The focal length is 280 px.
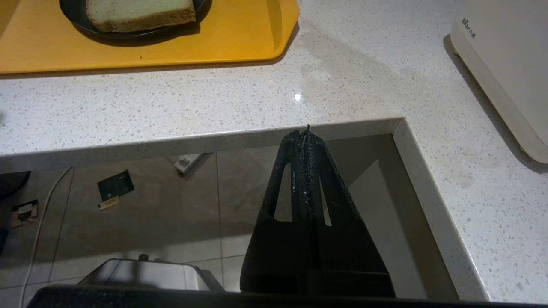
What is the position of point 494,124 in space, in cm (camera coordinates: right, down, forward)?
(27.5, -3.7, 33.7)

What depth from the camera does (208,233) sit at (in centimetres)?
110.5

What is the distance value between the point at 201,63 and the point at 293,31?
14.6 cm

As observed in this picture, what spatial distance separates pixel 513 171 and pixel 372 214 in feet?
0.788

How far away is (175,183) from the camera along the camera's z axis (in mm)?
1206

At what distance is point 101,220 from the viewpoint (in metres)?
1.113

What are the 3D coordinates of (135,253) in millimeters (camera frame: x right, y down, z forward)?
(-535, 380, 1056)

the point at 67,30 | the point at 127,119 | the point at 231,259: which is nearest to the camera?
the point at 127,119

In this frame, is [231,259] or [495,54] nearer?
[495,54]

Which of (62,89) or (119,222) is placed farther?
(119,222)

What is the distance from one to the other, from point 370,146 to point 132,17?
0.410m

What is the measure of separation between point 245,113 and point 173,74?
0.365 feet

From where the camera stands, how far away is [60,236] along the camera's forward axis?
107.4cm

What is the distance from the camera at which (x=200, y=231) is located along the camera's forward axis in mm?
1107

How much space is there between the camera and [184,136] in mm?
303

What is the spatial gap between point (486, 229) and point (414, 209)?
0.105 meters

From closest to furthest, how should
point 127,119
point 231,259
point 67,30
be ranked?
point 127,119 < point 67,30 < point 231,259

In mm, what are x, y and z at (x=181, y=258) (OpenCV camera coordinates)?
(-355, 399, 1050)

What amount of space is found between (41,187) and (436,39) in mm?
1493

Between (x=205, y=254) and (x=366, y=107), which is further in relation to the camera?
(x=205, y=254)

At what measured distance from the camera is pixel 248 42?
386 mm

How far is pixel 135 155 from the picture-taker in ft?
1.028

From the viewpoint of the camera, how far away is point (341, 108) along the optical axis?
0.335 metres
